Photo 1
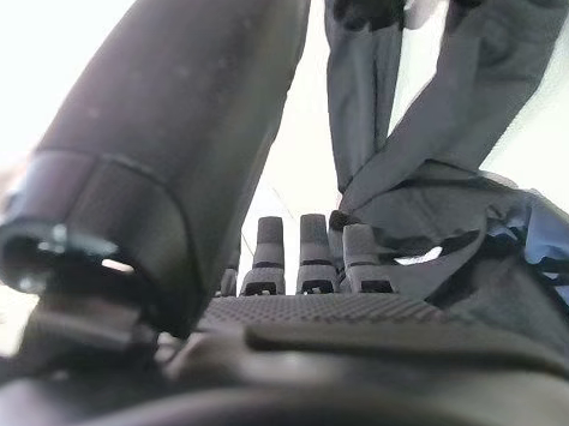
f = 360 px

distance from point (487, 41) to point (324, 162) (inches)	12
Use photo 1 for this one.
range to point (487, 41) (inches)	11
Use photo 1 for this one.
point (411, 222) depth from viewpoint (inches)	16
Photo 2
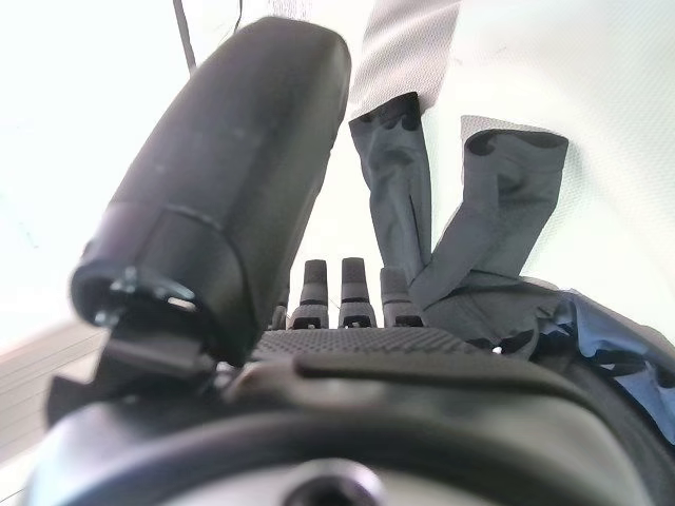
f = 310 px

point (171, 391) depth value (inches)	2
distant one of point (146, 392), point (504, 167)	point (504, 167)
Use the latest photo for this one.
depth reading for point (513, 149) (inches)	11
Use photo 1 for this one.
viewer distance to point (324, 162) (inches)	23
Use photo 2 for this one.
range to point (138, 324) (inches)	2
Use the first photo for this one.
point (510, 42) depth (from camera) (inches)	11
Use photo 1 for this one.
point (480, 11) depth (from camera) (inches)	11
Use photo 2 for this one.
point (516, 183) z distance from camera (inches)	12
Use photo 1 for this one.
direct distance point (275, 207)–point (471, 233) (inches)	17
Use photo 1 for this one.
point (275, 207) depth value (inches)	29
